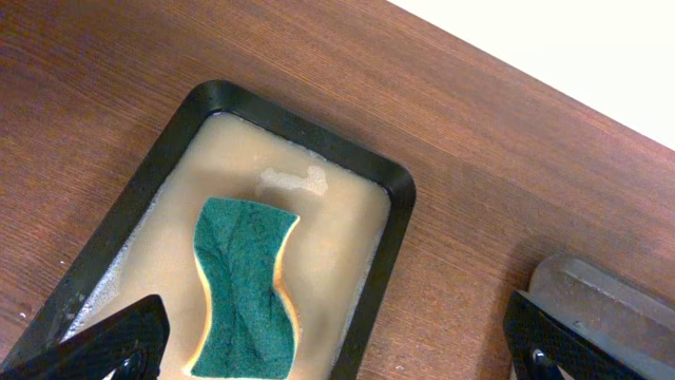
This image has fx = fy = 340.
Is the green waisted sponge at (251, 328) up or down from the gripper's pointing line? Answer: down
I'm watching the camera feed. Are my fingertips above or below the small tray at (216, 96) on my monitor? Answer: below
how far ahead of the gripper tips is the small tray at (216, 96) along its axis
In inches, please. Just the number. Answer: 8.3
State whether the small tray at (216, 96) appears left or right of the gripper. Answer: left
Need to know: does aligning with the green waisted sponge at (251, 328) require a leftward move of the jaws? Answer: yes
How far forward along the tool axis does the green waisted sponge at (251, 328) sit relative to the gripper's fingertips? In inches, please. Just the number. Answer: 3.4
